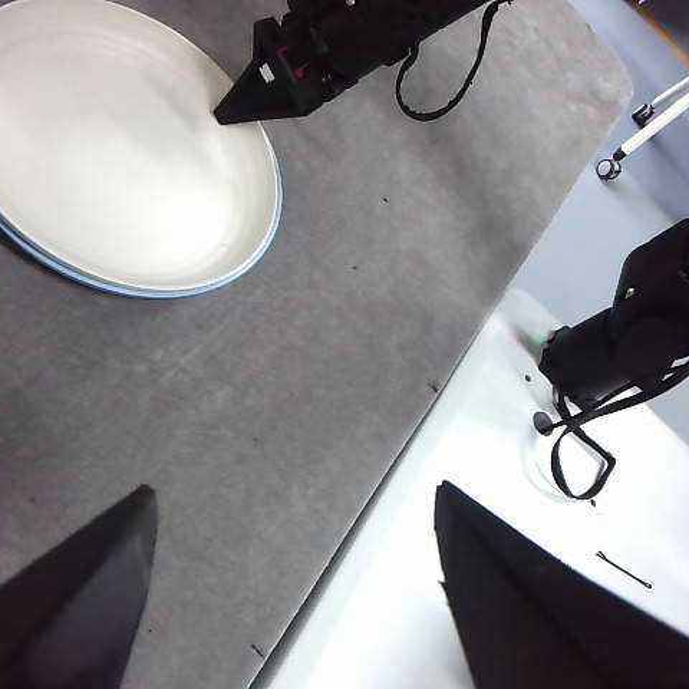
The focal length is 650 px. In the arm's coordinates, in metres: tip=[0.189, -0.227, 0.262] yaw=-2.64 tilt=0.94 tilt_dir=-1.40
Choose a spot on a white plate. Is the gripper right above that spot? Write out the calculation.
White plate: pixel (96, 154)
Where the gripper would land: (98, 633)
Error right in the picture ≈ -0.045 m
Error up in the picture ≈ 0.276 m
Picture right, in the arm's axes = (cos(yaw), sin(yaw)) = (cos(-2.64), sin(-2.64)) = (-0.877, -0.481)
Picture up, in the arm's axes = (-sin(yaw), cos(yaw)) = (0.481, -0.877)
Move = error right × picture right + error up × picture up = -0.045 × (-0.877, -0.481) + 0.276 × (0.481, -0.877) = (0.172, -0.220) m
New position = tip + move = (0.189, -0.227) + (0.172, -0.220) = (0.361, -0.447) m
Distance to move = √(0.172² + (-0.220)²) = 0.279 m
Lined up (within 0.02 m)? 0.279 ≥ 0.02, so no
